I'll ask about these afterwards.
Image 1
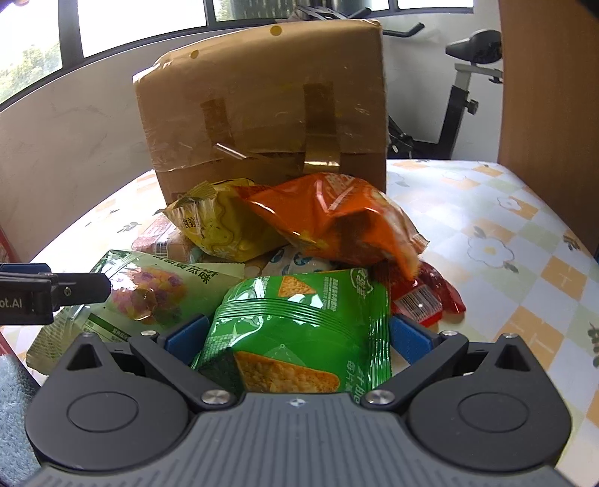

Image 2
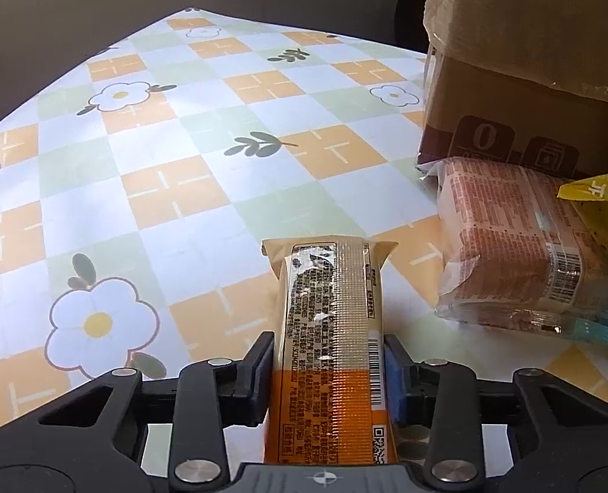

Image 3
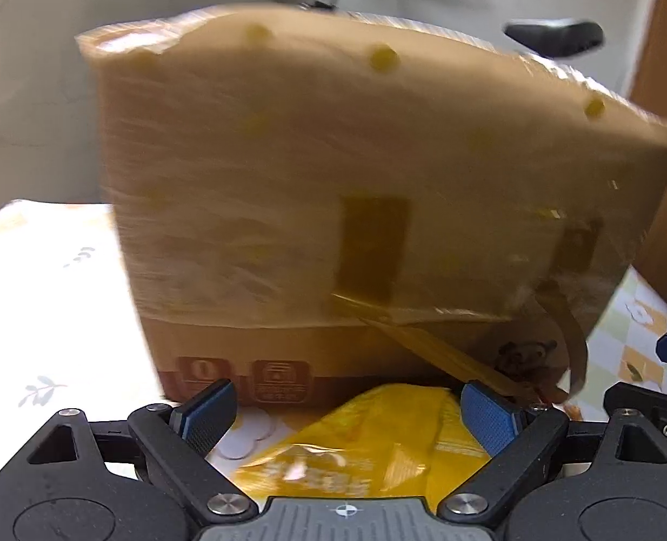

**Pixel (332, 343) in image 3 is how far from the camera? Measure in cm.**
20.6

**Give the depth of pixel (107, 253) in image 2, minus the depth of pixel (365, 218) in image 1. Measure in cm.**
4.2

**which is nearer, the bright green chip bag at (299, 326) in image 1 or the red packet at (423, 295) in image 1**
bright green chip bag

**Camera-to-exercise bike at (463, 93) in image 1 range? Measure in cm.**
70.3

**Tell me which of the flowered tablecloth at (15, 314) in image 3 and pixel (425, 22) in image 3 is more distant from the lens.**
pixel (425, 22) in image 3

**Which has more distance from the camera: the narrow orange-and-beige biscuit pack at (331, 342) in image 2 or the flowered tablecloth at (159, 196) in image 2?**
flowered tablecloth

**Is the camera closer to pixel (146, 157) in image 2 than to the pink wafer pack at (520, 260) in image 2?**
no

